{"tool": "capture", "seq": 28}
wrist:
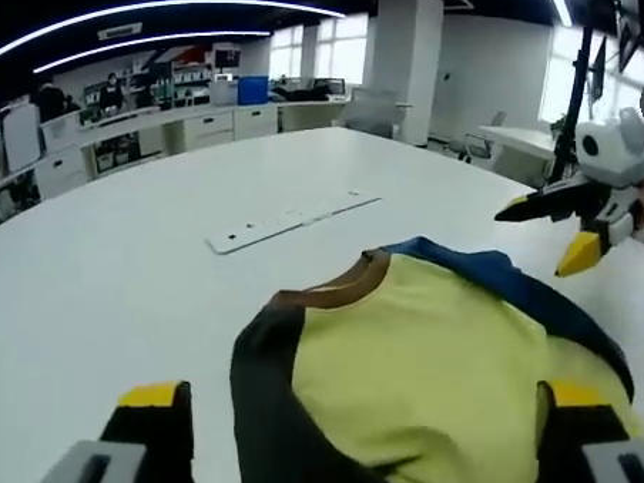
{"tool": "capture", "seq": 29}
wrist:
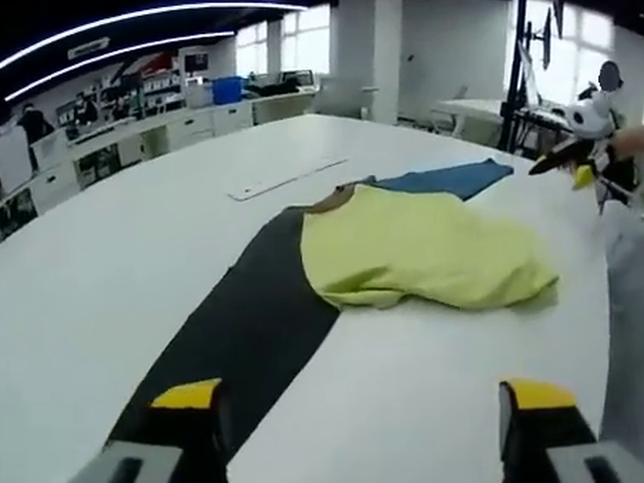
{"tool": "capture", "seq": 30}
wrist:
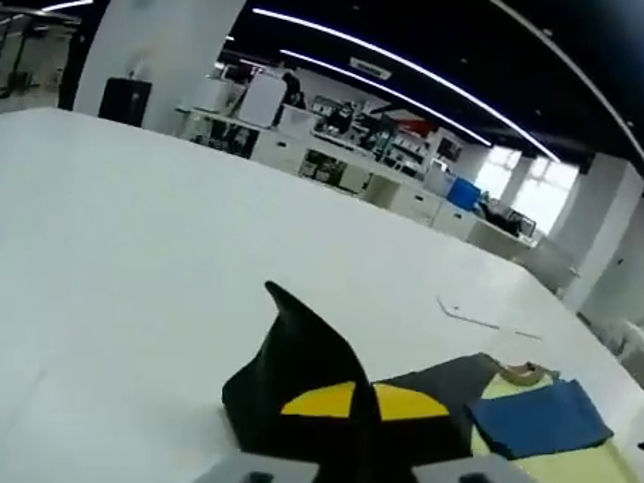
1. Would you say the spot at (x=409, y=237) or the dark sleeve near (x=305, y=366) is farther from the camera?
The spot at (x=409, y=237)
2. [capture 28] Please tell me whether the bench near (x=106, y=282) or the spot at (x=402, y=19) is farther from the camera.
The spot at (x=402, y=19)
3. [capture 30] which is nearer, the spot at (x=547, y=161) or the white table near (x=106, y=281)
The white table near (x=106, y=281)
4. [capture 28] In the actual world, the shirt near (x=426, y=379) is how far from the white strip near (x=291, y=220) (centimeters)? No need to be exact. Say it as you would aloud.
Twenty-nine centimetres
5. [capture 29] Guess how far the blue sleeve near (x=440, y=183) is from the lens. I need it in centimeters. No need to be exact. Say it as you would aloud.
Fifty-three centimetres
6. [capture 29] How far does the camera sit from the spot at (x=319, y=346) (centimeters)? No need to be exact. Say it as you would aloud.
Twenty-four centimetres
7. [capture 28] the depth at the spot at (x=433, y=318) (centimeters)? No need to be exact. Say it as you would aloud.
Twenty-four centimetres
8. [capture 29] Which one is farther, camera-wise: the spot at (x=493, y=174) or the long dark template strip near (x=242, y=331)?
The spot at (x=493, y=174)
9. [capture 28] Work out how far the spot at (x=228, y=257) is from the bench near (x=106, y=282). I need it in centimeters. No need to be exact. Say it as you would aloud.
Seventeen centimetres
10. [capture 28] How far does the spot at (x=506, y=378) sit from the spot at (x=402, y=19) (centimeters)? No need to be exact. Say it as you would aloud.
Four hundred sixty-nine centimetres
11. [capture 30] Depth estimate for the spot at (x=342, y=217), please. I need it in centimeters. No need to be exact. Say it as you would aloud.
Seventy-four centimetres
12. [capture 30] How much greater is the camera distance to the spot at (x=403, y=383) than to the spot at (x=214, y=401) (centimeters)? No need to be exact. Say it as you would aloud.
Eight centimetres
